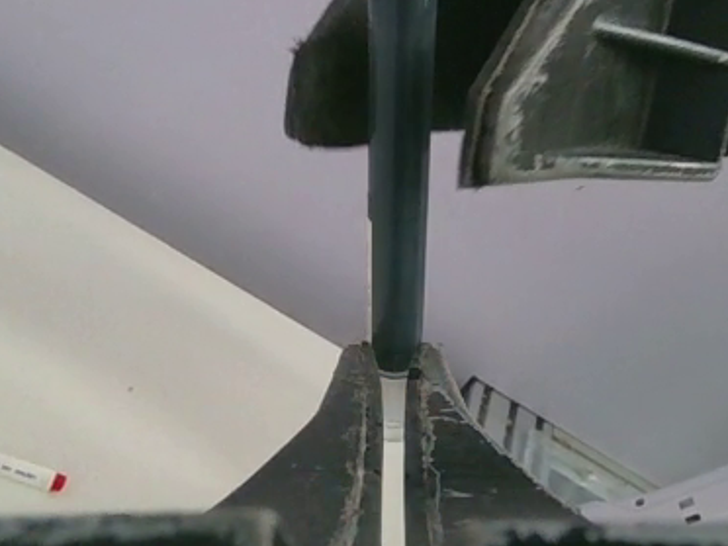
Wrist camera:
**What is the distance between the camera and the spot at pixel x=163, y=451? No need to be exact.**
Maybe 58 centimetres.

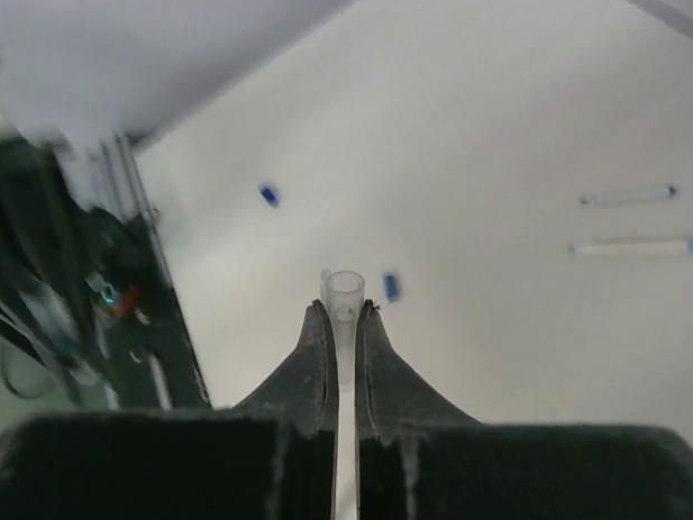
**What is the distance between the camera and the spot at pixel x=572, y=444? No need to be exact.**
Maybe 3 centimetres.

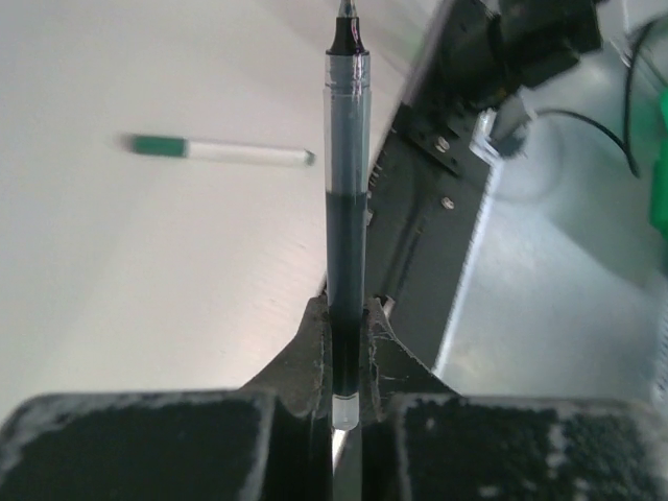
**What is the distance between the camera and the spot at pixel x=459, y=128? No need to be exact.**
Maybe 42 centimetres.

